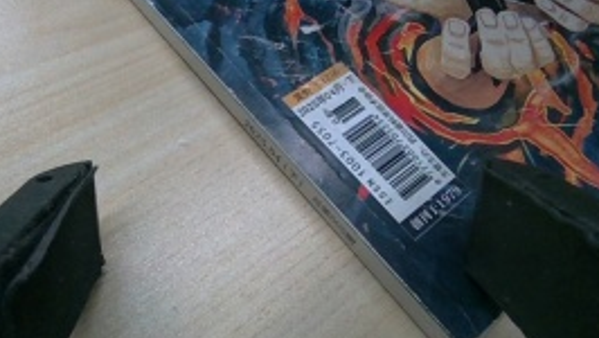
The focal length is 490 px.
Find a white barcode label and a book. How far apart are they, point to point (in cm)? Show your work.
White barcode label: at (343, 113), depth: about 11.7 cm
Book: at (422, 28), depth: about 13.4 cm
Gap in the image plane: about 3.5 cm
Depth gap = 13.4 - 11.7 = 1.7 cm
Distance = sqrt(gap in the image plane^2 + depth gap^2) = sqrt(3.5^2 + 1.7^2) = 3.9 cm
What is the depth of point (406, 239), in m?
0.103
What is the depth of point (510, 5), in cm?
14.2
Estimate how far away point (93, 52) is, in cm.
13.0
